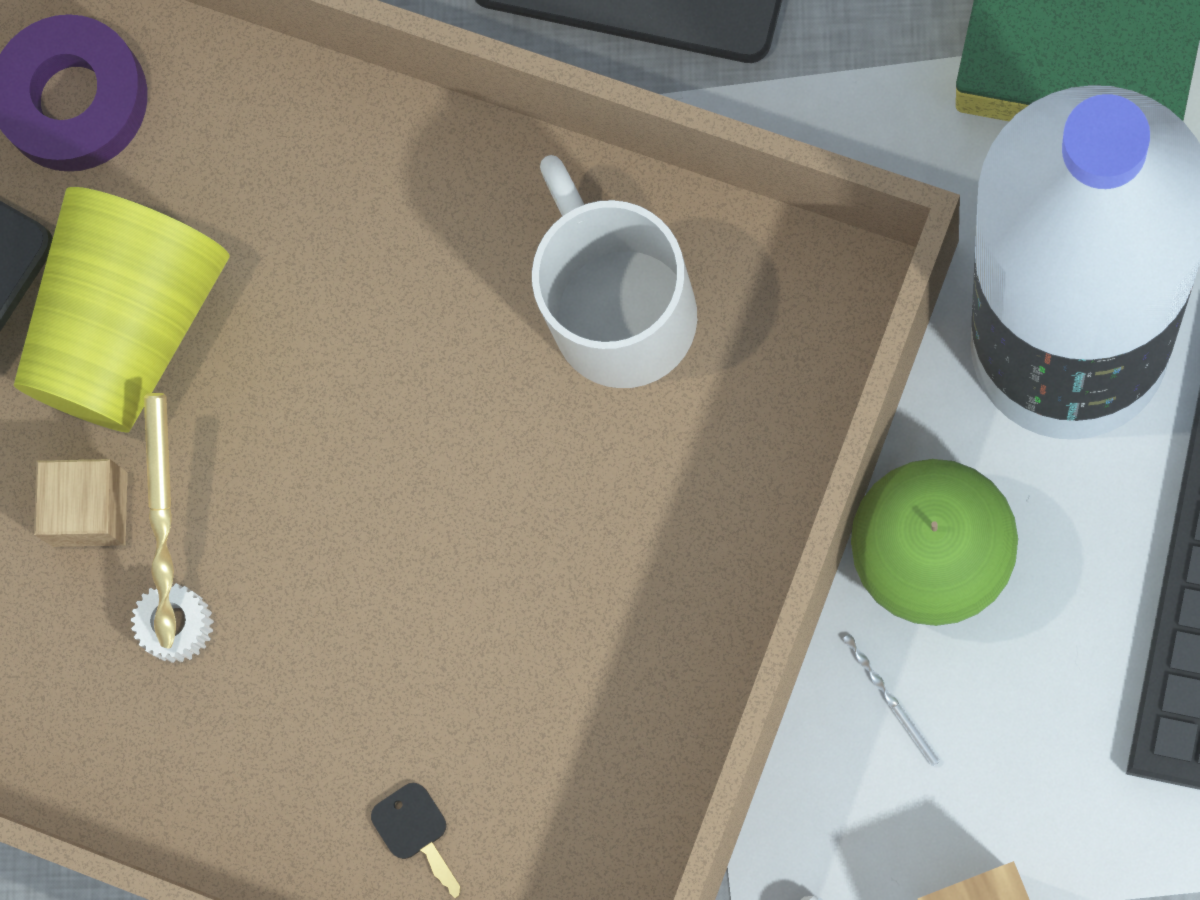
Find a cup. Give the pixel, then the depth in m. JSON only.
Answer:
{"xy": [113, 306], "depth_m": 1.384}

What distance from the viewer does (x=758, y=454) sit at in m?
1.414

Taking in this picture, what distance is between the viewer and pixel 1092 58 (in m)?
1.400

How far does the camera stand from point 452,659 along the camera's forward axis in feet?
4.624

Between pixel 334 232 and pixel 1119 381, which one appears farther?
pixel 334 232

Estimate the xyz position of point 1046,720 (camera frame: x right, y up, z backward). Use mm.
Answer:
(194, -118, -1380)

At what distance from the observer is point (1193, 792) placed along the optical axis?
4.486ft

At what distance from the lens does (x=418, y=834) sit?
1392 mm

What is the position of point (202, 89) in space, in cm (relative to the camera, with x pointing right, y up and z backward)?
(-18.5, 16.8, -147.6)

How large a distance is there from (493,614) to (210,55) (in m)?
0.298

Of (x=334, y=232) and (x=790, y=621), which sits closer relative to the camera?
(x=790, y=621)

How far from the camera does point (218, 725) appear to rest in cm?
141.4

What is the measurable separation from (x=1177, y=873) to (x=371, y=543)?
1.256 ft

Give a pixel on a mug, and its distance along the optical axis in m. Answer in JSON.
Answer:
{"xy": [612, 287], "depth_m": 1.432}

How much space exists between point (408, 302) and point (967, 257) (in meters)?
0.254

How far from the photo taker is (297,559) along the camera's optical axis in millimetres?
1426

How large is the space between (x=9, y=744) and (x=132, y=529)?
4.36 inches

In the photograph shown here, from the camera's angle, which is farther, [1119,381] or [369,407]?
[369,407]

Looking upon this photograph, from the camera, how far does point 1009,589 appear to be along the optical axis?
139.3cm
